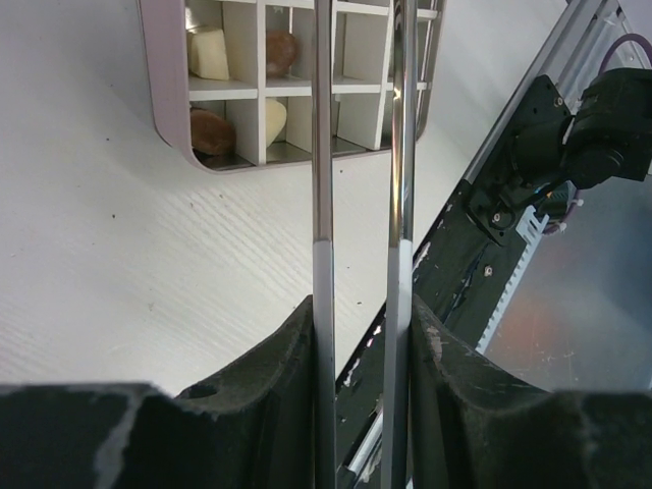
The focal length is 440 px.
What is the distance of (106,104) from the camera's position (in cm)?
28.1

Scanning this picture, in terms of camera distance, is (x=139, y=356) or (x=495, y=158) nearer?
(x=139, y=356)

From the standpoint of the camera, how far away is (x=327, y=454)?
11.3cm

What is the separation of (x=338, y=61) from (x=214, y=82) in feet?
0.323

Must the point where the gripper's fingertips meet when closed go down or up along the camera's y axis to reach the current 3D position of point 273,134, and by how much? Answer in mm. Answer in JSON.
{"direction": "up", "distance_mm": 92}

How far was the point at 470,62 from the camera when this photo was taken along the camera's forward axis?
1.402 ft

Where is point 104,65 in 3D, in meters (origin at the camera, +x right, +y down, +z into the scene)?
(-0.134, -0.109, 0.281)

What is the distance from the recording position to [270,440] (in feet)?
0.193

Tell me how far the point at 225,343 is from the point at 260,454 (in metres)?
0.270

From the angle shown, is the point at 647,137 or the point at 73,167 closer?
the point at 73,167

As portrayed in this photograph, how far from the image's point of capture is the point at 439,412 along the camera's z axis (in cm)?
6.3

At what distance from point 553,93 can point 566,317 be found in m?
0.263

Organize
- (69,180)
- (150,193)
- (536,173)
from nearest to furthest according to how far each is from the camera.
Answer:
(69,180)
(150,193)
(536,173)

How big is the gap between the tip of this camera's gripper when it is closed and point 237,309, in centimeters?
18.9

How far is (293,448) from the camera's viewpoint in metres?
0.076

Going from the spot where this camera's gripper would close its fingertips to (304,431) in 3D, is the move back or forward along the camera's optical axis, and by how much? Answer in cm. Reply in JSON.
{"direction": "back", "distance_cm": 6.2}

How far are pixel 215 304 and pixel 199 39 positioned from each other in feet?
0.548

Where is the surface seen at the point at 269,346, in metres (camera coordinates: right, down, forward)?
(-0.012, 0.023, 0.099)

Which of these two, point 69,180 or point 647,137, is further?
point 647,137

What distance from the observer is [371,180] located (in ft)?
1.222

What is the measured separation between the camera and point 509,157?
1.426ft

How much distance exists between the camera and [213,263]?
312 millimetres

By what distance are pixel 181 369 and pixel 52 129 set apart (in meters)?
0.165

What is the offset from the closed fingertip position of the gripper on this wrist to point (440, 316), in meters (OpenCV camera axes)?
(0.096, 0.049, 0.260)

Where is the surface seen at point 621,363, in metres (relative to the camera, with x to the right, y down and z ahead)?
(0.404, 0.163, 0.561)

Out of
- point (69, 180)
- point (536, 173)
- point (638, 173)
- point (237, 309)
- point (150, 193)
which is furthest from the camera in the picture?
point (536, 173)

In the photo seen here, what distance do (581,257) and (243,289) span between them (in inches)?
16.50
